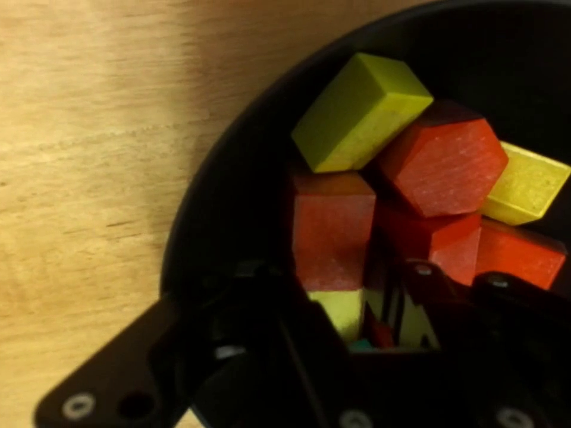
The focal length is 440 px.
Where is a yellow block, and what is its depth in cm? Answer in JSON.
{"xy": [535, 176], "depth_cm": 15.7}
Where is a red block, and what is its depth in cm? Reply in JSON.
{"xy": [334, 197], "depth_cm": 14.3}
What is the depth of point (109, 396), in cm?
8.0
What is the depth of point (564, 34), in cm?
11.7
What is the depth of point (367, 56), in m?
0.134
